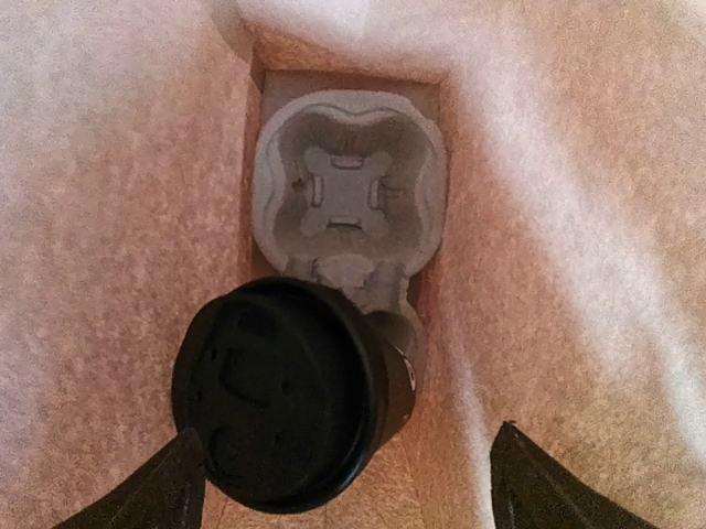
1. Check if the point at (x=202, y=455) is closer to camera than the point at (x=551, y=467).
no
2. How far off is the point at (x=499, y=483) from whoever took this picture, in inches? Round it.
3 in
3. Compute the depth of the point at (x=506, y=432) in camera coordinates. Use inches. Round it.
3 in
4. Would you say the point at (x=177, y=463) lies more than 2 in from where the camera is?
yes
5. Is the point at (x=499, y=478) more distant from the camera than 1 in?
yes
